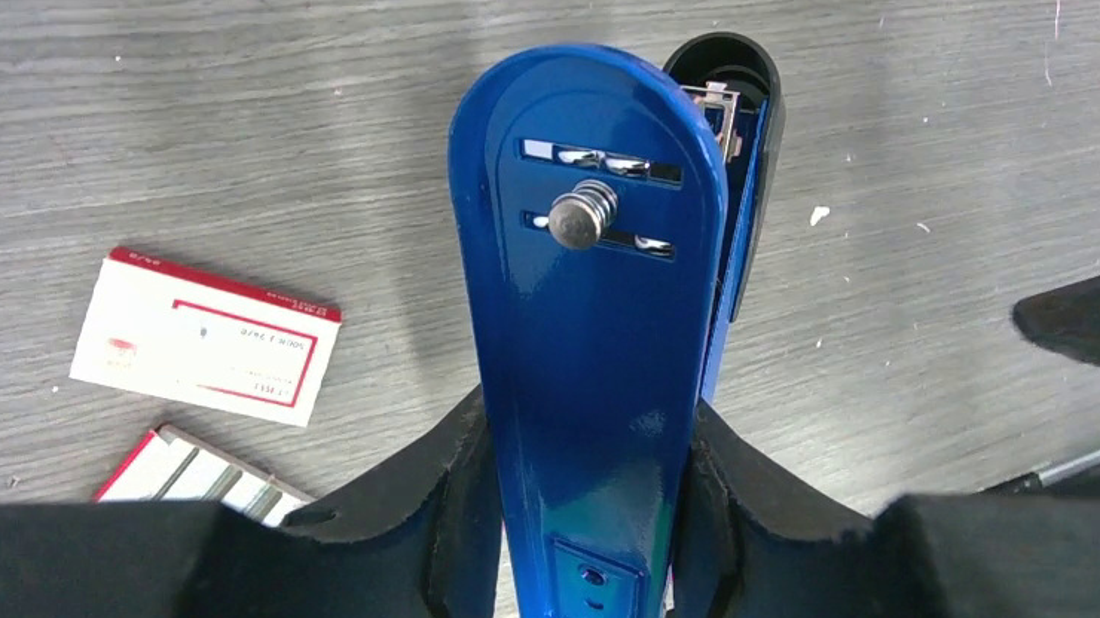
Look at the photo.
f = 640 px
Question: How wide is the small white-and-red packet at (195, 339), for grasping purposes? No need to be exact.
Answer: 41 millimetres

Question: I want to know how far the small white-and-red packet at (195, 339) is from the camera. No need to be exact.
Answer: 198 millimetres

